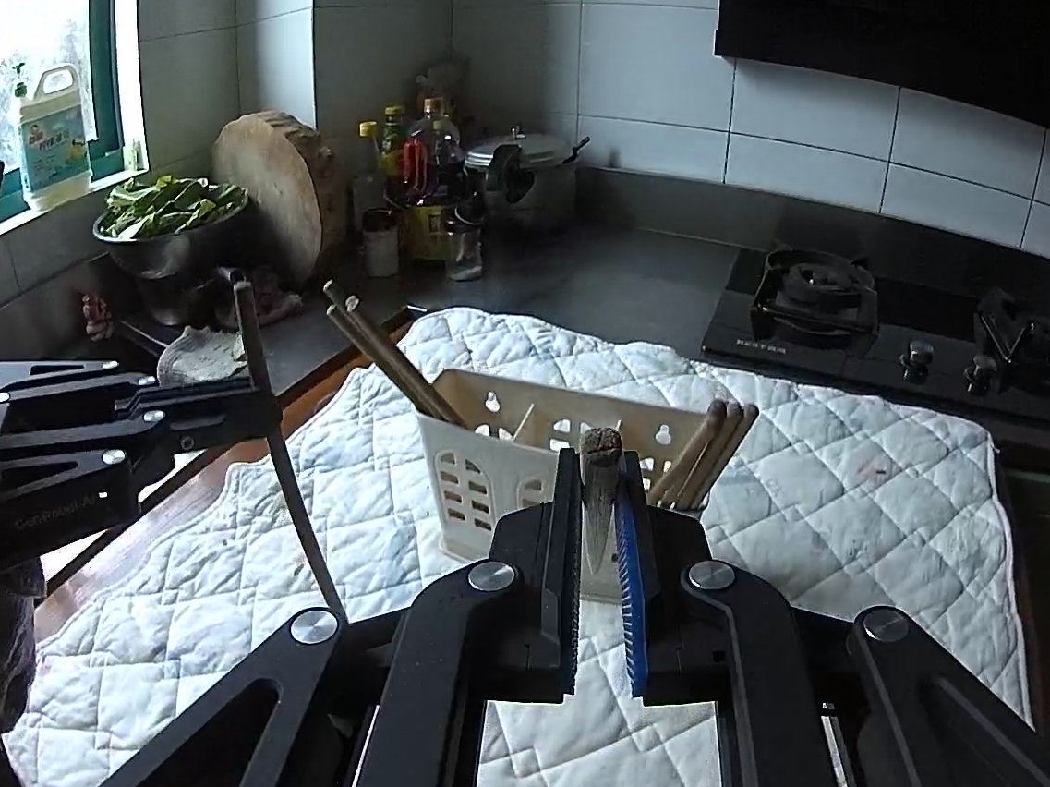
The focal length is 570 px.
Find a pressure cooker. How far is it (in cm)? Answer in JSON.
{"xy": [527, 173], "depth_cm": 99.1}
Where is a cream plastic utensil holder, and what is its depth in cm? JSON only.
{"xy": [491, 469], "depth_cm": 34.3}
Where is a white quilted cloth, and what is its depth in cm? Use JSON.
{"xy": [861, 502], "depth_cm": 46.4}
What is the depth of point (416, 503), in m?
0.457
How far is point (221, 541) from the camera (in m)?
0.385
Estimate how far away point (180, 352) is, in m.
0.654
